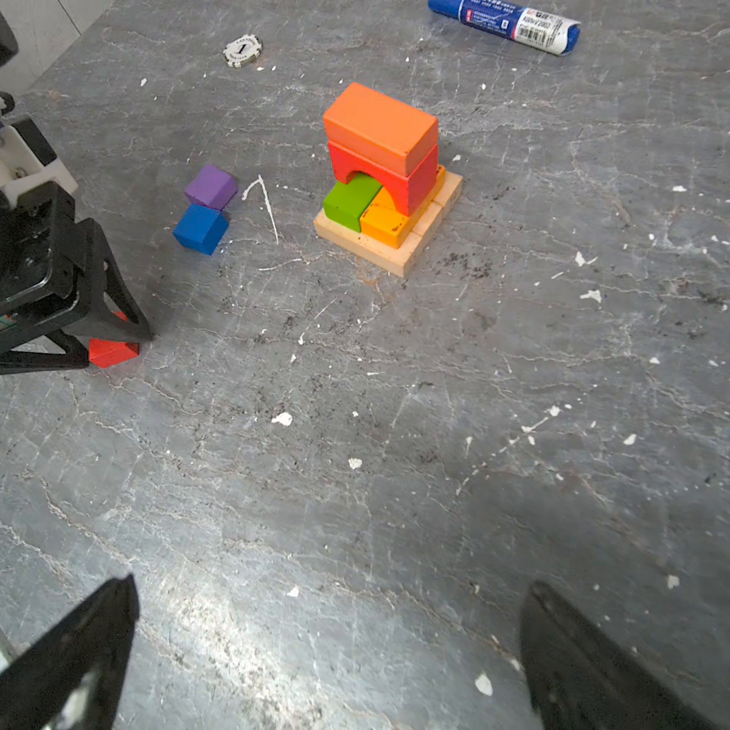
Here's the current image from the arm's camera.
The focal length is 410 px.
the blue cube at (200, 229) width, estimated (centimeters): 3.4
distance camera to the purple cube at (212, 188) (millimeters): 320
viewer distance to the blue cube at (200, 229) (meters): 0.307
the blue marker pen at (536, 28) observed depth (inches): 12.1
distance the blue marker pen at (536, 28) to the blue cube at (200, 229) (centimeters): 29.0
